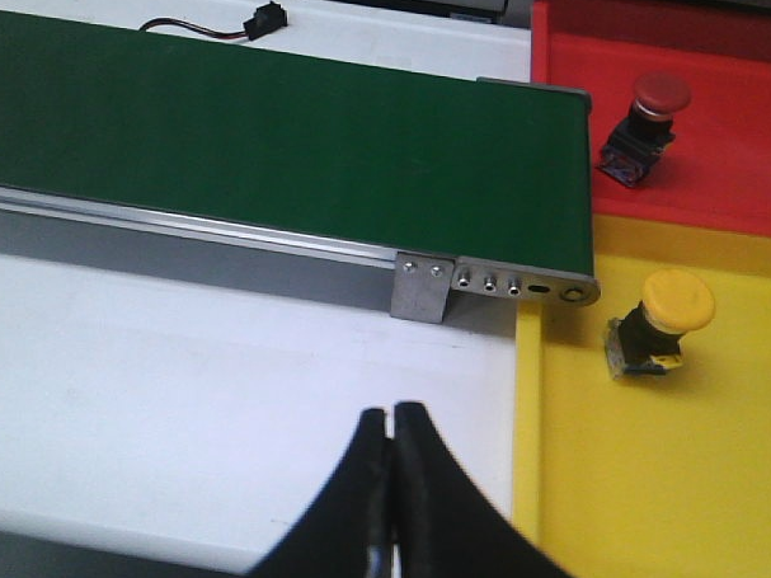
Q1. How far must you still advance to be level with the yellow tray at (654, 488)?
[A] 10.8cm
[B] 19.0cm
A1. [B] 19.0cm

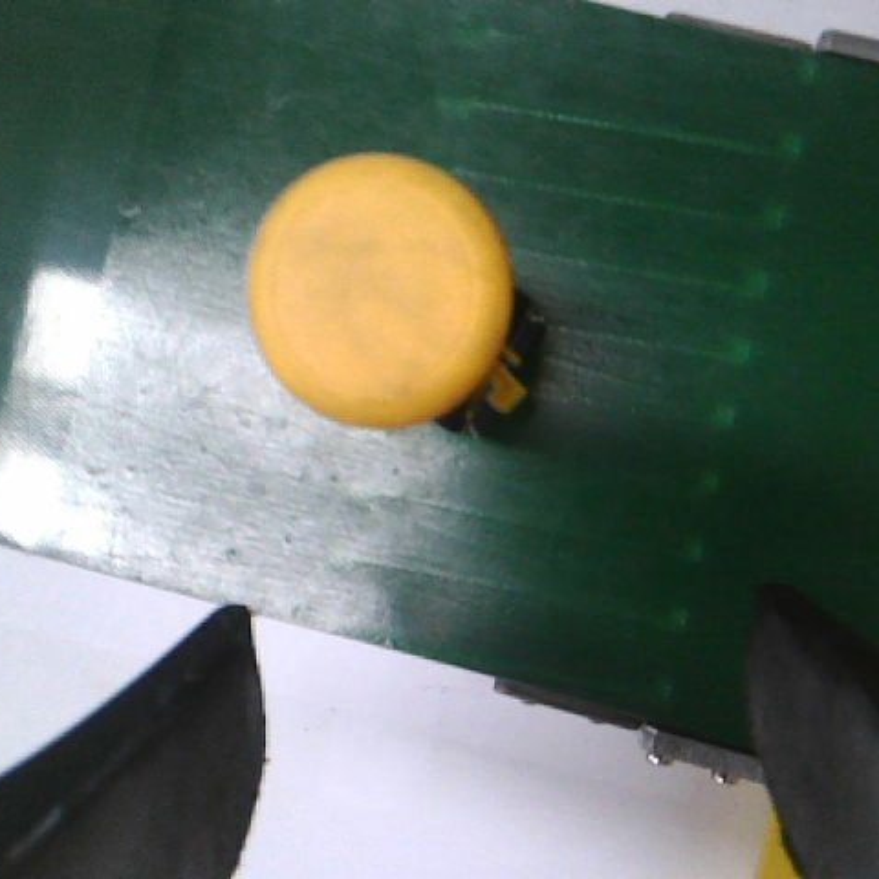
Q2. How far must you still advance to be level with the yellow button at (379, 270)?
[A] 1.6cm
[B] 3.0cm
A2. [B] 3.0cm

